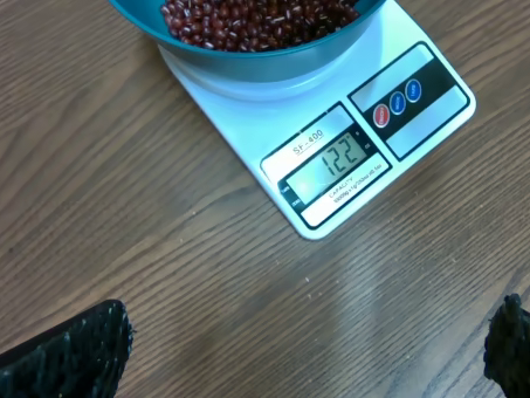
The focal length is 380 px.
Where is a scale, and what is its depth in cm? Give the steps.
Position in the image: (329, 130)
Edges: (234, 150), (406, 13)
Size in pixels = √((406 − 234)² + (150 − 13)²) = 220 px
Actual size ≈ 15.2 cm
Depth = focal length × actual size / size in pixels = 380 × 15.2 / 220 = 26.3 cm
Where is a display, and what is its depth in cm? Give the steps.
Position in the image: (339, 157)
Edges: (295, 192), (357, 143)
Size in pixels = √((357 − 295)² + (192 − 143)²) = 79 px
Actual size ≈ 5.1 cm
Depth = focal length × actual size / size in pixels = 380 × 5.1 / 79 = 24.5 cm
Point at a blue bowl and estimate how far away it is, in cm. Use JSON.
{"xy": [276, 66], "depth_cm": 18.6}
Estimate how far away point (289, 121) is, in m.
0.246
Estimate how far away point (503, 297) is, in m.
0.250
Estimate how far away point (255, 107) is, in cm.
24.6
